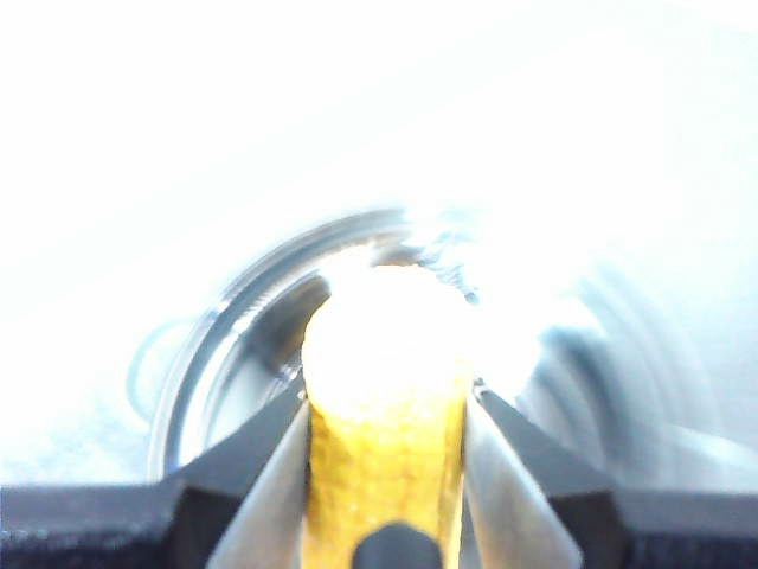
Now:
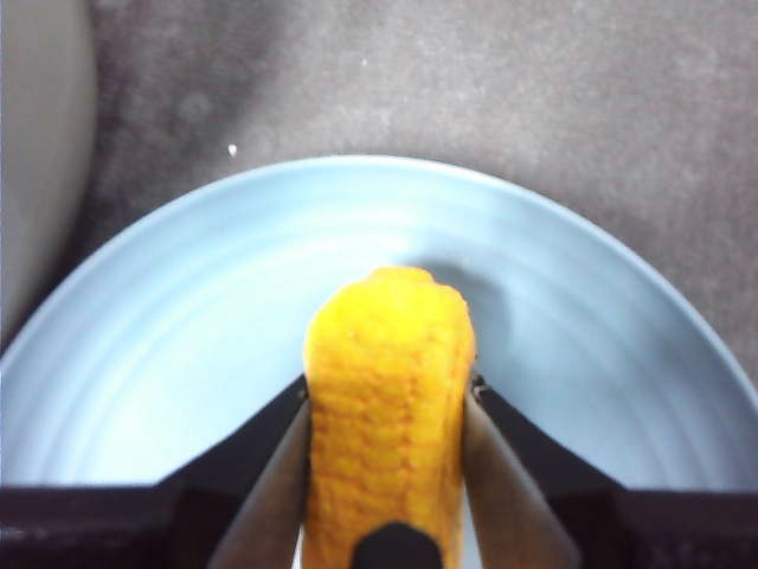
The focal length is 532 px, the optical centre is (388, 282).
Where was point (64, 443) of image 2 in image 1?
out of view
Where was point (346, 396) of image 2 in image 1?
moved
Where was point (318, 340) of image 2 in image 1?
moved
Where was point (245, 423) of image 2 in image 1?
on the gripper
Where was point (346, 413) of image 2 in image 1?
moved
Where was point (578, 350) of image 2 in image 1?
out of view
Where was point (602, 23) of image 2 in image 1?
out of view
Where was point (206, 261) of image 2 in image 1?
out of view
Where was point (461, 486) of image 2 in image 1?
moved
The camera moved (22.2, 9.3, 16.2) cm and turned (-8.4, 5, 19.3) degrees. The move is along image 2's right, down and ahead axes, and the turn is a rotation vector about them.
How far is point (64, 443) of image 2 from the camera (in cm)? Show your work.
Match in image 1: out of view, so can't triangulate
Depth ≈ 14.9 cm
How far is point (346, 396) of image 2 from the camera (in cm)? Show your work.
Match in image 1: it moved, so can't triangulate
Depth ≈ 11.1 cm
